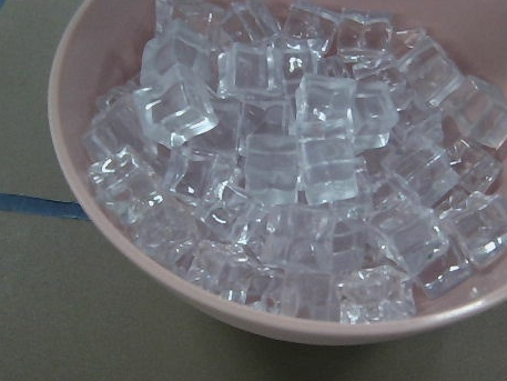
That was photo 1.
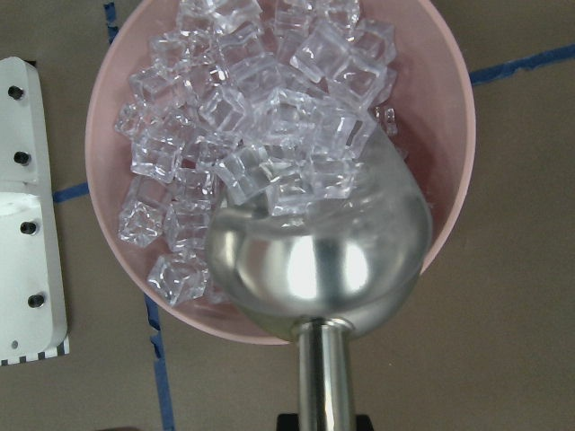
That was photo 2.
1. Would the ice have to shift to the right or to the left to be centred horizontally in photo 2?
Right
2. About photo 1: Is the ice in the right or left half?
Left
